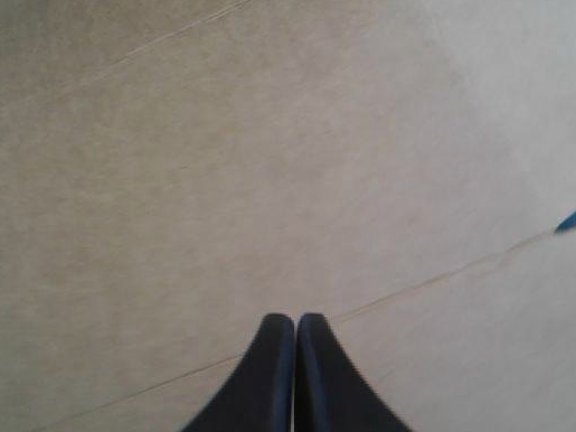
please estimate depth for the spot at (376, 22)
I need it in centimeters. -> 36.3
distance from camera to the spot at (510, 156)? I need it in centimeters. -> 30.4
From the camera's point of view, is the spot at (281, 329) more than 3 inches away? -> Yep.
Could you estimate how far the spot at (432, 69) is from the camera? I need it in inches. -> 13.4
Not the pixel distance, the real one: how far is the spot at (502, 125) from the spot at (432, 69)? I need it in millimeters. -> 57
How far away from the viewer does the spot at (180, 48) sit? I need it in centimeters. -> 38.6
